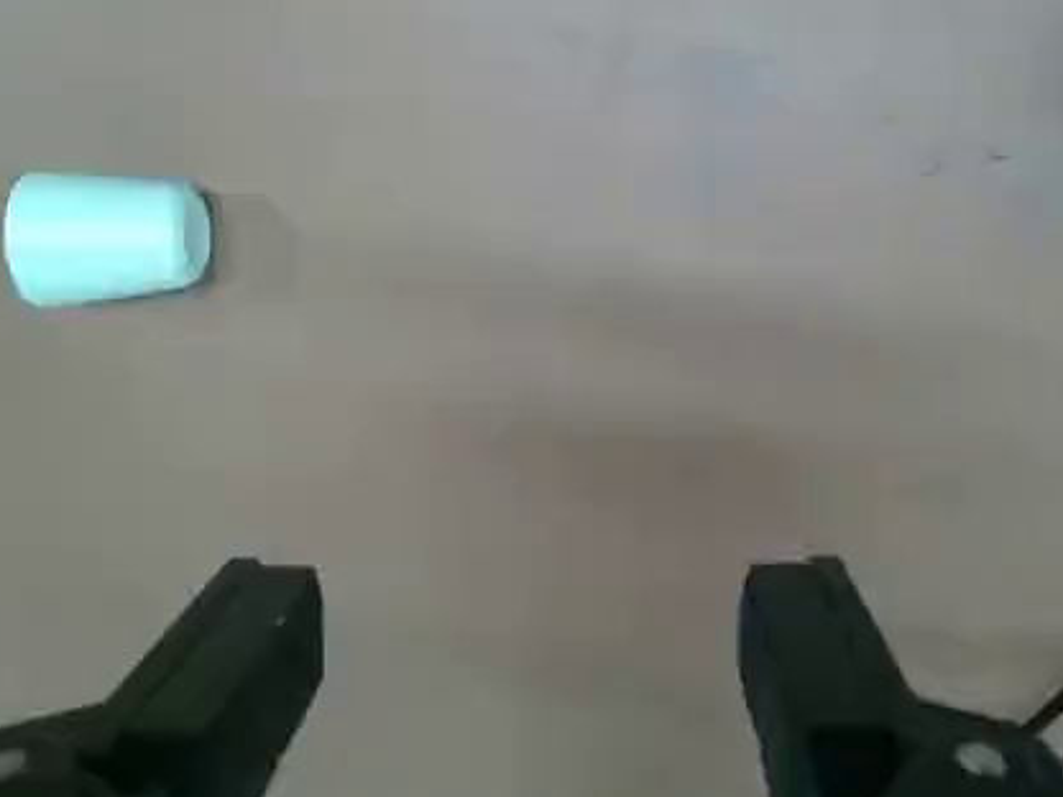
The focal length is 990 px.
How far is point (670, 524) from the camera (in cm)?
57.4
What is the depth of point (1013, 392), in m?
0.550
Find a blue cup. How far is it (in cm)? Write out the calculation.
Pixel: (85, 238)
Opposite edges: (107, 177), (107, 300)
Size in the image = 300 - 177 = 123 px
True size: about 6.6 cm
Depth = focal length * true size / size in the image = 990 * 6.6 / 123 = 53.1 cm
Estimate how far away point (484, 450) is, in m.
0.576
